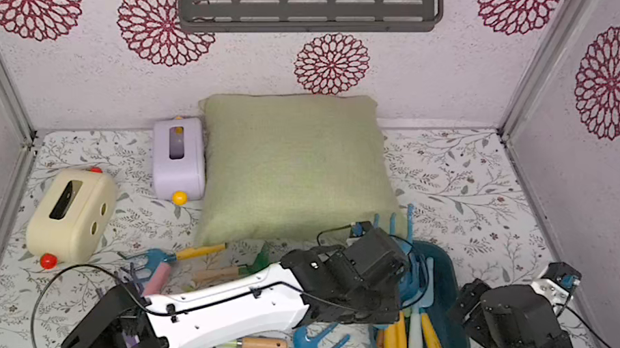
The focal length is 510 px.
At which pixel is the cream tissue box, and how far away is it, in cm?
(72, 218), 95.9 cm
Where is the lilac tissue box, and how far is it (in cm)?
(179, 140), 108.5 cm
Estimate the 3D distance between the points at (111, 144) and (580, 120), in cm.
102.3
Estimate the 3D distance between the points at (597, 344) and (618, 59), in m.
0.530
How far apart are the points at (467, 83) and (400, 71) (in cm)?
16.5
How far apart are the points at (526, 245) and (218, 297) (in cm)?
79.1
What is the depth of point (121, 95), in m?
1.202
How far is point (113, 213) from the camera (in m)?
1.085
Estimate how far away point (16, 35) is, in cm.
107.0
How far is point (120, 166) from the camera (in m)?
1.178
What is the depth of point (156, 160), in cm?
106.4
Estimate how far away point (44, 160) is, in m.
1.193
